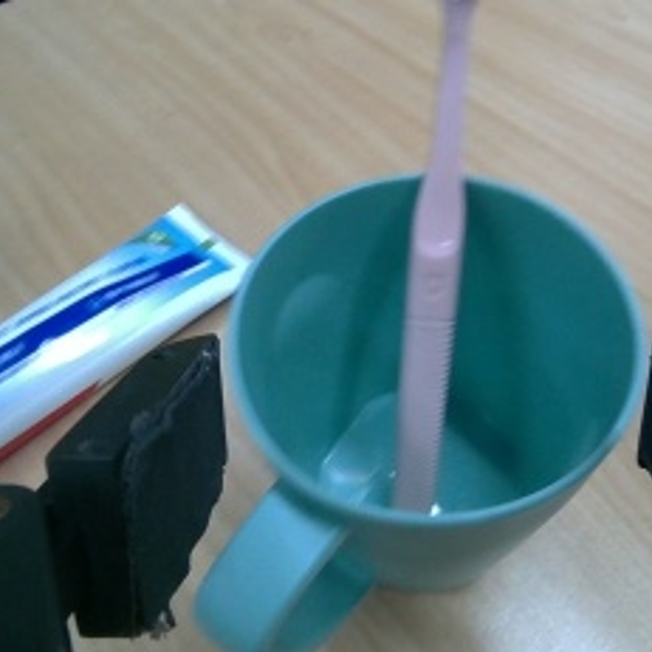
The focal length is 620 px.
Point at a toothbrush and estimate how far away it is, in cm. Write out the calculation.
Location: (433, 266)
Opposite edges: (411, 253), (462, 258)
Size in the image = sqrt((462 - 411)^2 + (258 - 253)^2) = 51 px
Real size: about 1.2 cm
Depth = focal length * real size / size in the image = 620 * 1.2 / 51 = 14.6 cm
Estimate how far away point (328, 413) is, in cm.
20.3
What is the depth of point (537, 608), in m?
0.189
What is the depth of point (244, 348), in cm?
13.4
